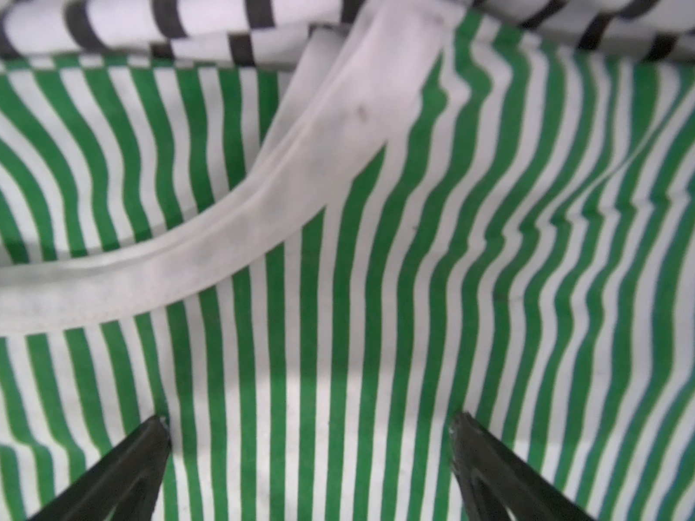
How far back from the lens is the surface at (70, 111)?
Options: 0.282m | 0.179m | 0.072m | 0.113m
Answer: 0.072m
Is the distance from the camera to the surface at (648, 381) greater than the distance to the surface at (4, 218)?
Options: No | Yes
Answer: Yes
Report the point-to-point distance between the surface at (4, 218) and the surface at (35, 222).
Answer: 0.009m
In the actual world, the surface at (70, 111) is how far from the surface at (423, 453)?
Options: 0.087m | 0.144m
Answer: 0.144m
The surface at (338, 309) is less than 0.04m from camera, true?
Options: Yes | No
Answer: No
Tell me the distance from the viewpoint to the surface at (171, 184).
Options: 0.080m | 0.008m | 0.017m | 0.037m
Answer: 0.080m
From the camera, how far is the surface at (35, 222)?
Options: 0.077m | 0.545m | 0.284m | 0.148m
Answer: 0.077m
